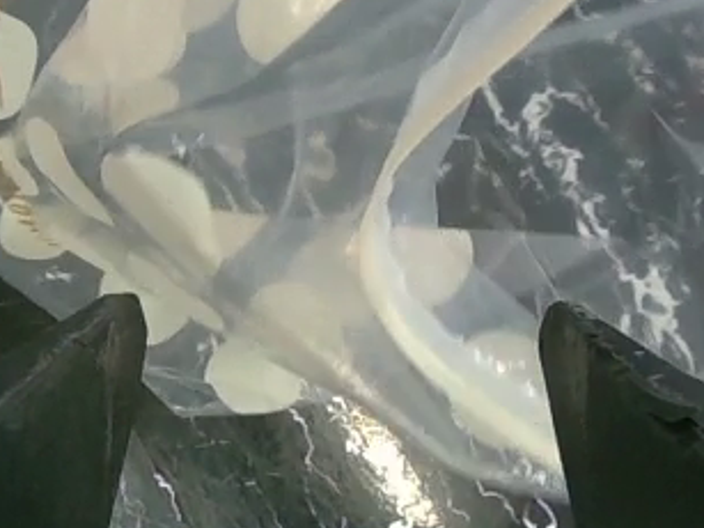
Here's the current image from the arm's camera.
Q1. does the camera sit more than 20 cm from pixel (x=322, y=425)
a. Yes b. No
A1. a

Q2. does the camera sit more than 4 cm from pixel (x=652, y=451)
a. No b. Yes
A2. b

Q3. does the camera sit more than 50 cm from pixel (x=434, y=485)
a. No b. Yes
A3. a

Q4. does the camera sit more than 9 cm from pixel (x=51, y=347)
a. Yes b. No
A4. a

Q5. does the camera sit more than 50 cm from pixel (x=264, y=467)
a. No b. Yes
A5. a

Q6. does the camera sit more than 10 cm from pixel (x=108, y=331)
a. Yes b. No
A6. a

